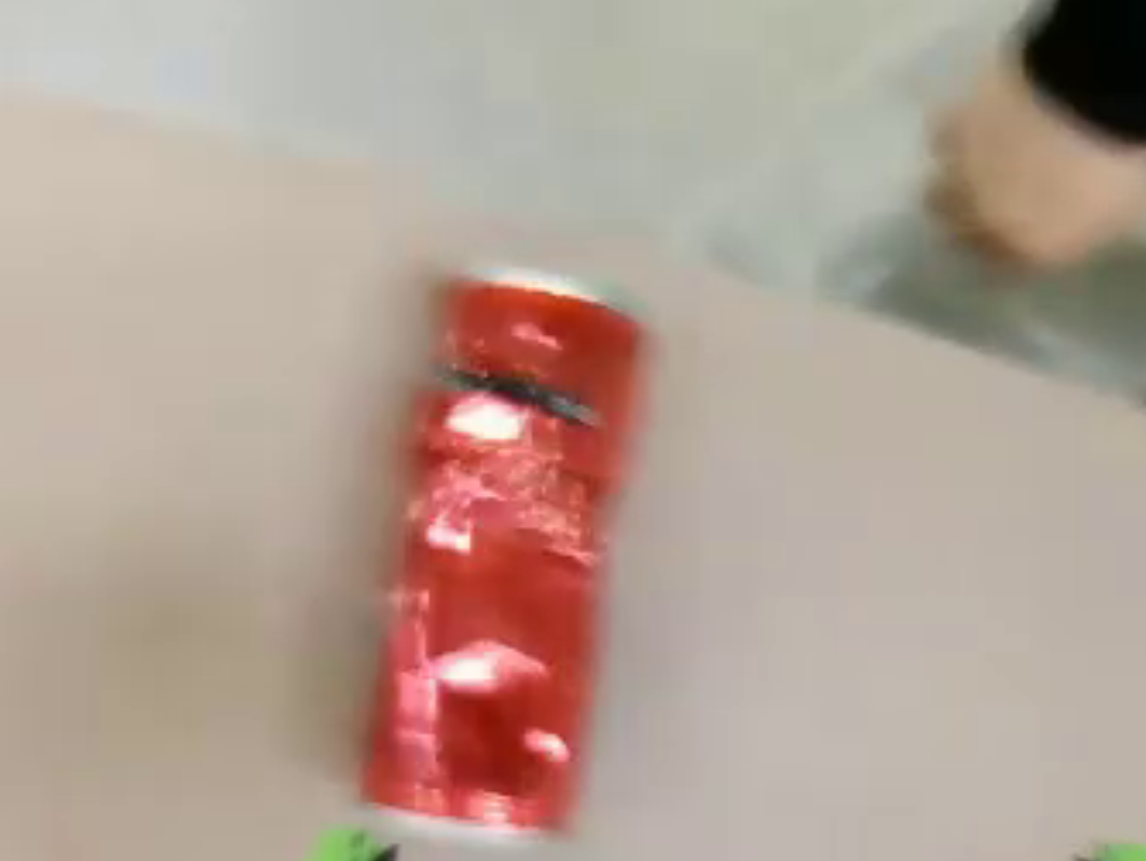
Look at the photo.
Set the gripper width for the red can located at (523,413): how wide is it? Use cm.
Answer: Around 4.6 centimeters.
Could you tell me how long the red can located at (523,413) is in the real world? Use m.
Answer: Around 0.130 meters.
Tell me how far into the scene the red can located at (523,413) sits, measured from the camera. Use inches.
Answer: Around 11.2 inches.
